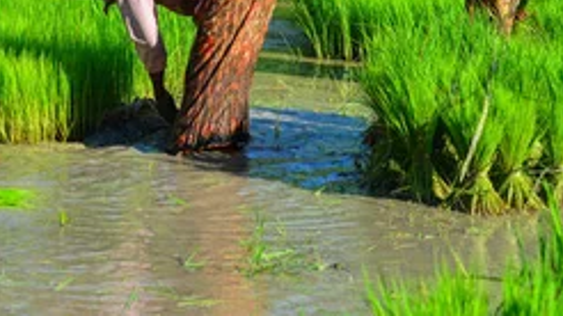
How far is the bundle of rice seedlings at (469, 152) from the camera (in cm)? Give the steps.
Edge pixels: (471, 95), (475, 213)
Physical size ≈ 33.9 cm
Apparent size = √((475 - 471)² + (213 - 95)²) = 118 px
Focal length ≈ 4100 px
Distance from the camera = focal length · physical size / apparent size = 4100 · 33.9 / 118 = 1177.9 cm
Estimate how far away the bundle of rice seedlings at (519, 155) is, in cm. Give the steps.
Edge pixels: (516, 95), (516, 209)
Physical size ≈ 32.9 cm
Apparent size = 209 - 95 = 114 px
Distance from the camera = focal length · physical size / apparent size = 4100 · 32.9 / 114 = 1183.2 cm
